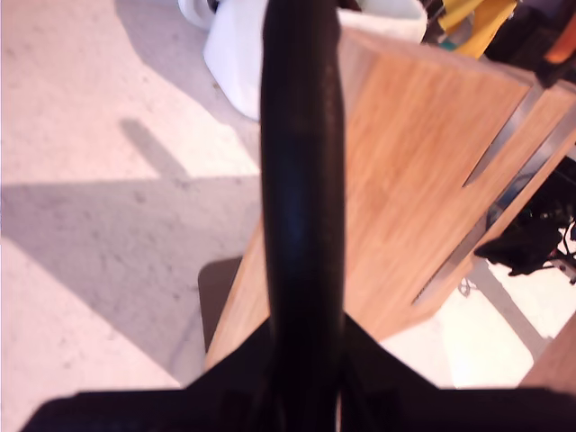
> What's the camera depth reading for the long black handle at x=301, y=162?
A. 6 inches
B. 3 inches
B.
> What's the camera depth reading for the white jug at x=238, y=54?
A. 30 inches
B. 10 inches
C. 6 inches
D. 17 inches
D.
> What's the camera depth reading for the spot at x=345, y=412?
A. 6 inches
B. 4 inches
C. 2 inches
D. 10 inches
B.
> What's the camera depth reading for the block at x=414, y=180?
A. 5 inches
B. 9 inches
B.
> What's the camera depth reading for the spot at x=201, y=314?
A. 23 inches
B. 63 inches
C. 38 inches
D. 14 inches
D.
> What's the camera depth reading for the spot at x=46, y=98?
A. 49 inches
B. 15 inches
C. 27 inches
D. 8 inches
B.
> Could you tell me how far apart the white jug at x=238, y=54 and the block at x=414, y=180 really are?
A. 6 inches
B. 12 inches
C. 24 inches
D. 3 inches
B.
